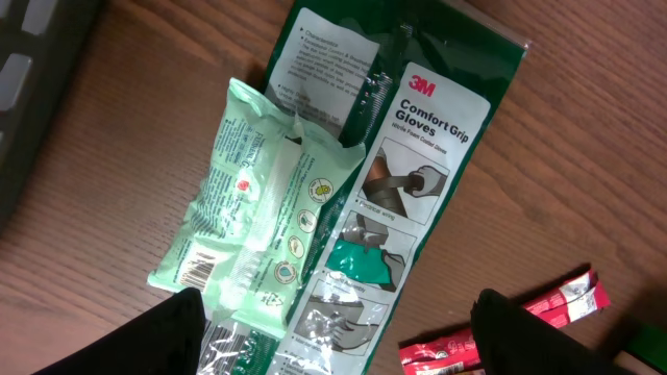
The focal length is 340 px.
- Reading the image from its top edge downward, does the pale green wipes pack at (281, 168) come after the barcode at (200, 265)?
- No
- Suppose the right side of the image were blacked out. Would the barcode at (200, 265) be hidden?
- No
